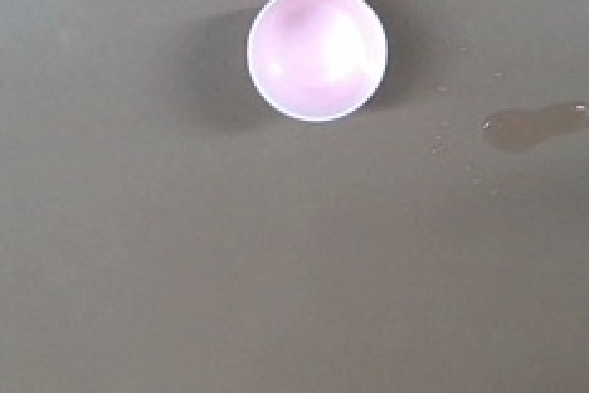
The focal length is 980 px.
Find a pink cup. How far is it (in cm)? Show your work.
Pixel: (318, 41)
Endpoints: (247, 52), (386, 52)
Apparent span = 386 − 247 = 139 px
Real span ≈ 8.1 cm
Distance from the camera = focal length × real span ÷ apparent span = 980 × 8.1 ÷ 139 = 57.1 cm
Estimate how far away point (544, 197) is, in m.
0.64
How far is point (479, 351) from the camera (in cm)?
65.7
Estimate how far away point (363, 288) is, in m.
0.65
